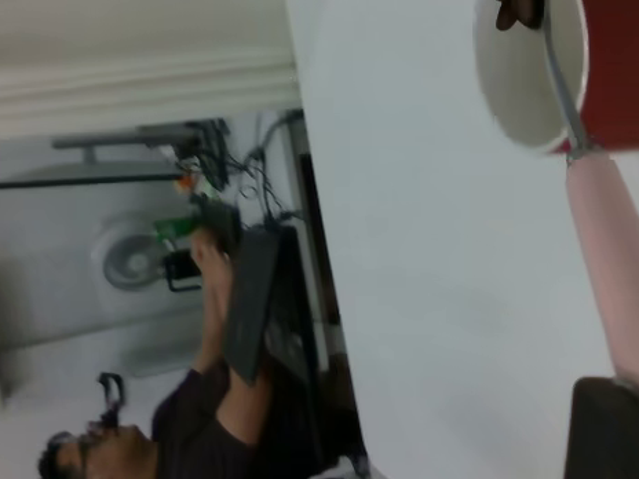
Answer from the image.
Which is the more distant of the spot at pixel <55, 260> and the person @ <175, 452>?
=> The spot at pixel <55, 260> is farther.
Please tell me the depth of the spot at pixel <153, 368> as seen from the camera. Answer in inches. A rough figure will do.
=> The spot at pixel <153, 368> sits about 121 in away.
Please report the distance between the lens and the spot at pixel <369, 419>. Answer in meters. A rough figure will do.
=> Close to 0.89 m.
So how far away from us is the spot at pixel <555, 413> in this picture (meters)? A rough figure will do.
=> About 0.50 m.
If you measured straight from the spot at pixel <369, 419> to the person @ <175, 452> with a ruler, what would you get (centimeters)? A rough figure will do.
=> Looks like 111 cm.
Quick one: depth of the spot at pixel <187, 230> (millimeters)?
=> Somewhere near 2446 mm.
